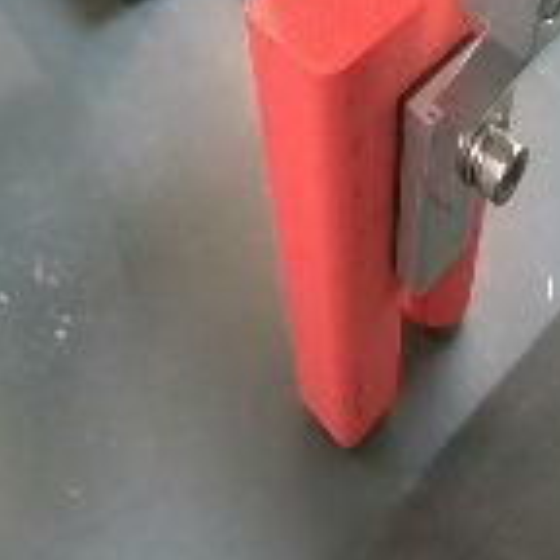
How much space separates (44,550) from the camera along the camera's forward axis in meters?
0.18

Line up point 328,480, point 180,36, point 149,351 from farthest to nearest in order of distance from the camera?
point 180,36, point 149,351, point 328,480

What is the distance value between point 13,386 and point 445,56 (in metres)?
0.16

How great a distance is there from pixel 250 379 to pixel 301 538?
0.04 m

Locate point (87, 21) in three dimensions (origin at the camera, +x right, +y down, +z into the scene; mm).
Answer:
(-84, -85, 283)

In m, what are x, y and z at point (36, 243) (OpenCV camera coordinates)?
(-0.086, -0.010, 0.230)

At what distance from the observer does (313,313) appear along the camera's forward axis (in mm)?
153

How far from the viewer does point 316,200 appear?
12.5 cm

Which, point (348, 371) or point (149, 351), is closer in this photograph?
point (348, 371)

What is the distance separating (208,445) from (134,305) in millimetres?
49

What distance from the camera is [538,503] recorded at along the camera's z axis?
128 millimetres

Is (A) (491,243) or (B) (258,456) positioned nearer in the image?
(B) (258,456)

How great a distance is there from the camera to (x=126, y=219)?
23.1 cm

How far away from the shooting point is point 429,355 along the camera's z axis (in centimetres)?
19.4

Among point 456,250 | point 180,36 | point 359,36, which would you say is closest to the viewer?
point 359,36

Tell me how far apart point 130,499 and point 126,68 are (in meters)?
0.14

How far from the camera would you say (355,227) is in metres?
0.13

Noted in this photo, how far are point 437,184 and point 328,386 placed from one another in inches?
2.43

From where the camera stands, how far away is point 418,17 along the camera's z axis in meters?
0.11

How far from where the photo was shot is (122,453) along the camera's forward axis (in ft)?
0.62

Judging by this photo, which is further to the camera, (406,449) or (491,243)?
(491,243)

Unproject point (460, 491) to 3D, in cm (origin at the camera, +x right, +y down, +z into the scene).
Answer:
(4.6, 4.1, 14.9)

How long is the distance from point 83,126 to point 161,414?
4.16 inches
